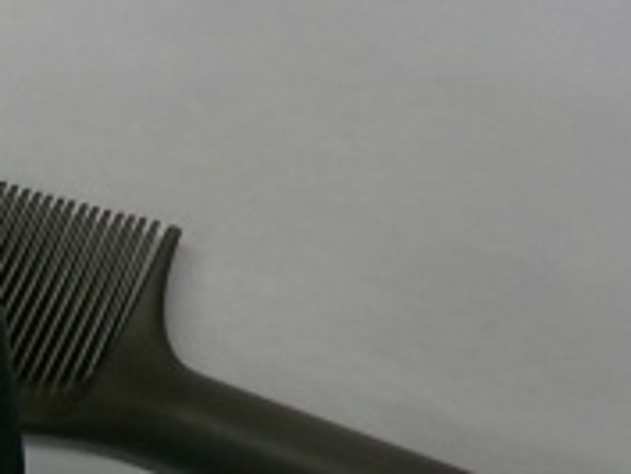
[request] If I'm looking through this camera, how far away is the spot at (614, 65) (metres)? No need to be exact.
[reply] ~0.17m
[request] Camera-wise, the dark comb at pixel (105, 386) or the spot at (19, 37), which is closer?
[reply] The dark comb at pixel (105, 386)
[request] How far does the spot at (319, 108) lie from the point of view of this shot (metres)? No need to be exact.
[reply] ~0.17m
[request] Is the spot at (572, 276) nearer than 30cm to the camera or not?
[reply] Yes
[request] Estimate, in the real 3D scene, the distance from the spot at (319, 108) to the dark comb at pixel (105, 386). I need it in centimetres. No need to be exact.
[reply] ~7cm
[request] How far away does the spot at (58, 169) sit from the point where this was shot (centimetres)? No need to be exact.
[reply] ~17cm
